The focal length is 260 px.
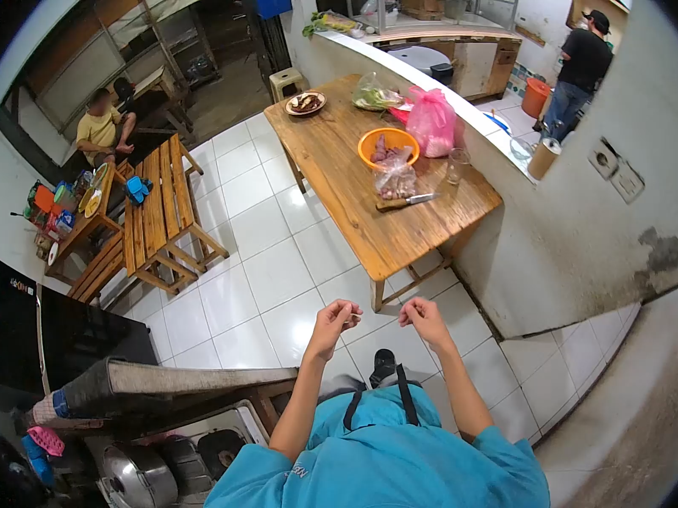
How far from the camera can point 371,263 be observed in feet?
2.58

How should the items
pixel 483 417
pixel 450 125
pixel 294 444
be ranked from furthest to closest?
pixel 450 125
pixel 294 444
pixel 483 417

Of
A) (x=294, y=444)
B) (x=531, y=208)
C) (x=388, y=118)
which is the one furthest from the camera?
(x=388, y=118)

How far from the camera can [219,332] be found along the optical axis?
4.758ft

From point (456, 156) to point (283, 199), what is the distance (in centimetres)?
130.6

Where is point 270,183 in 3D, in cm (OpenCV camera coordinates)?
(-52.1, -53.5, 187.0)

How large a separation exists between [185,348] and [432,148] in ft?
5.80

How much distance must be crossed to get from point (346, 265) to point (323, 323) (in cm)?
104.3

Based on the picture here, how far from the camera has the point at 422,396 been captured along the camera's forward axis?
1.802 ft

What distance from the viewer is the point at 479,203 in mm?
802

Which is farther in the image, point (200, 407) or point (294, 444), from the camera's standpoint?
point (200, 407)

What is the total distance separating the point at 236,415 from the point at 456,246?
1.26 meters

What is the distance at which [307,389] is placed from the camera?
43.5 cm

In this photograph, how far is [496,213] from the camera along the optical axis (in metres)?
0.89

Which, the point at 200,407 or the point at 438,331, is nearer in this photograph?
the point at 438,331

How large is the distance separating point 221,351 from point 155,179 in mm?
1234

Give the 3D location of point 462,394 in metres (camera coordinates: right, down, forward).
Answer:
(0.226, 0.260, 0.389)

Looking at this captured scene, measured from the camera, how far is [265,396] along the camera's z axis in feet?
2.84

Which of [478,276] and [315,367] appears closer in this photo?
[315,367]

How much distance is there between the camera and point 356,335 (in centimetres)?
141.6

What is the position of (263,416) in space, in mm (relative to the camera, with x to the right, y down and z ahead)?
(-279, 586, 780)

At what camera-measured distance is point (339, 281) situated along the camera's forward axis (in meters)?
1.49

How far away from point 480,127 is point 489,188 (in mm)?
229
